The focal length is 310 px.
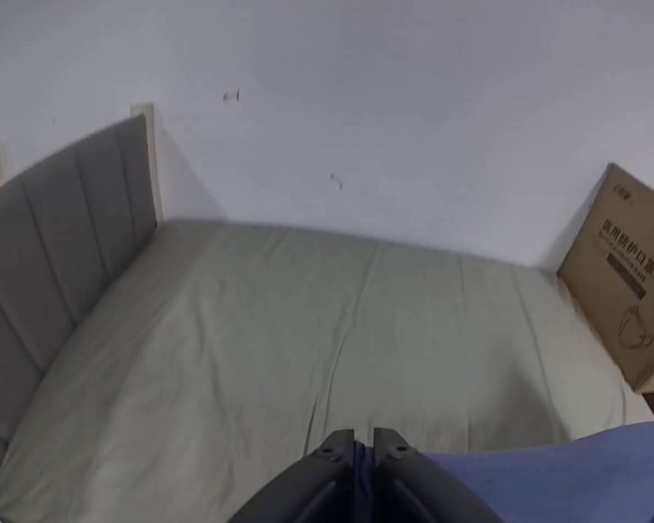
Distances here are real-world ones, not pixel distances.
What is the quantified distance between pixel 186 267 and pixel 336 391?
20.19 inches

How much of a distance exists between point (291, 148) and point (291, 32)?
0.335 metres

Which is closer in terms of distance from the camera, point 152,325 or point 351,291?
point 152,325

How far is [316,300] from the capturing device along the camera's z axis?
28.68 inches

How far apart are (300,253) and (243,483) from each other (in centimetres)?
62.3

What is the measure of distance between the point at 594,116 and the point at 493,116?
1.245 feet

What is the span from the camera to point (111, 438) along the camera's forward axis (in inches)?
15.32

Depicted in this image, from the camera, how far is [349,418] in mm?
482

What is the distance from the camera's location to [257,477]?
0.382 meters

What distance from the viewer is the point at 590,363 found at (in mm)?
632

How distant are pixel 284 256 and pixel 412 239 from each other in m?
0.434

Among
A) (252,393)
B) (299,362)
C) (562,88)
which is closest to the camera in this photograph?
(252,393)

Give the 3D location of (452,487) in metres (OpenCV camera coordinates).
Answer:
(0.031, 0.057, 0.061)

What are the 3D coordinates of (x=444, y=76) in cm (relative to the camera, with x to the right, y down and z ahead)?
(30.4, -51.9, 73.7)

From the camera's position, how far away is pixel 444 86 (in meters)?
0.754

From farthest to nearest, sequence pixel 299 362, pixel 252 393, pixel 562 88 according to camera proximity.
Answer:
pixel 562 88 > pixel 299 362 > pixel 252 393

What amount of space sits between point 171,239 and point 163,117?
38.2 cm

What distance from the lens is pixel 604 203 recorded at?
0.819m

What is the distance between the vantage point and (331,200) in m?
0.972

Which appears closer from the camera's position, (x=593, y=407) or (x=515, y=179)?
(x=593, y=407)

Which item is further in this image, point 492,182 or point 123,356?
point 492,182

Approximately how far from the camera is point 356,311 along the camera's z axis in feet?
2.337

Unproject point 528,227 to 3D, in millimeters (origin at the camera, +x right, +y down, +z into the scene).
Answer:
(702, -141, 959)
